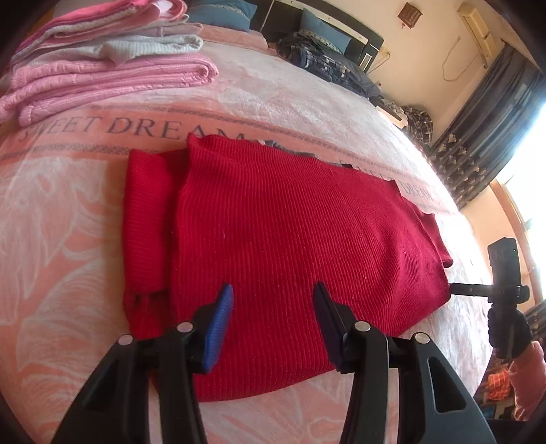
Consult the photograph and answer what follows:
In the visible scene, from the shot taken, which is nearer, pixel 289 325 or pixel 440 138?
pixel 289 325

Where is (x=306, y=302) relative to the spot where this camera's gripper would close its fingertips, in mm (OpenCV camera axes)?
(29, 23, 34)

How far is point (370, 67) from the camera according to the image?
4.127 ft

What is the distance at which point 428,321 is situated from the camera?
0.754 feet

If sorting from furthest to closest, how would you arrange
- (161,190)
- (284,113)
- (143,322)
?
(284,113), (161,190), (143,322)

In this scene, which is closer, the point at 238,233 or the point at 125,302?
the point at 125,302

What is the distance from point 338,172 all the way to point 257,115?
17.4cm

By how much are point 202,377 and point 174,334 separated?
7.0 cm

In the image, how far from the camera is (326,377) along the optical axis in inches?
5.74

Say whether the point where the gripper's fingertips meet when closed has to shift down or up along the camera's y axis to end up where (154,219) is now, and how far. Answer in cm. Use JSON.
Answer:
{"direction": "up", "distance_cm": 4.5}

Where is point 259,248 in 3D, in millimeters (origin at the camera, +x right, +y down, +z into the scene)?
(-11, 14, 180)

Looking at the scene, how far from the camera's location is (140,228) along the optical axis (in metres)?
0.141

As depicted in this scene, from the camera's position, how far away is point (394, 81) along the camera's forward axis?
4.577 feet

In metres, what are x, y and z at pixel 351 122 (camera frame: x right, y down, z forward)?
(0.240, -0.335, 0.544)

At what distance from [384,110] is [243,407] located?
195.9cm

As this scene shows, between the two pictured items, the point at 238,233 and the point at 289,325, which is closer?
the point at 289,325

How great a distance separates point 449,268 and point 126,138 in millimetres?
633

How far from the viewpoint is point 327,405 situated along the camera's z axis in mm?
129

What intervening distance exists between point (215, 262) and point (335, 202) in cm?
15.9

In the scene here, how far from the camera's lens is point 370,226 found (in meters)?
0.246

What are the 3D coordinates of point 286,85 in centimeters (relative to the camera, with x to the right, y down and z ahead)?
(4.2, -44.8, 52.4)

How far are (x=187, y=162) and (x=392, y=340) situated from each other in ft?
0.753

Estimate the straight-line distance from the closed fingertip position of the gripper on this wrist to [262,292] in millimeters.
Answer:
35

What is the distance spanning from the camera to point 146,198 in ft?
0.511

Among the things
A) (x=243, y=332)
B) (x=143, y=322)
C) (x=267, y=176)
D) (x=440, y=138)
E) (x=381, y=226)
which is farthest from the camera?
(x=440, y=138)

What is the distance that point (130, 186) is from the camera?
0.496 feet

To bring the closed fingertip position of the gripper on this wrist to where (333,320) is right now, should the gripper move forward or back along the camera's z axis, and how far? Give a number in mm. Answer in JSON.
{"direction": "back", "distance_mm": 47}
